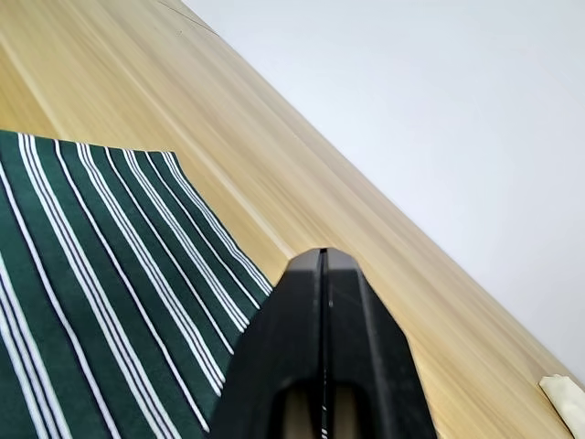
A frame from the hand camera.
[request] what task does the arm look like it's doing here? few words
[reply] Possibly handling or folding cloth
[request] Work out how far the small pale scrap at (561, 393) is from the camera's viewpoint. Report lengths in centimeters.
[reply] 39.8 cm.
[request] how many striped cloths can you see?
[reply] There is one striped cloth.
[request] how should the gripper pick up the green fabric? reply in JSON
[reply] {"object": "green fabric", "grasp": "pinch a corner or edge", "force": "light", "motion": "lift slowly, avoid dragging"}
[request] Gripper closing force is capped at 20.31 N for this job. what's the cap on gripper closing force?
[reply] The gripper closing force is capped at 20.31 N.
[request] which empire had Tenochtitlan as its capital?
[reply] The Aztec Empire
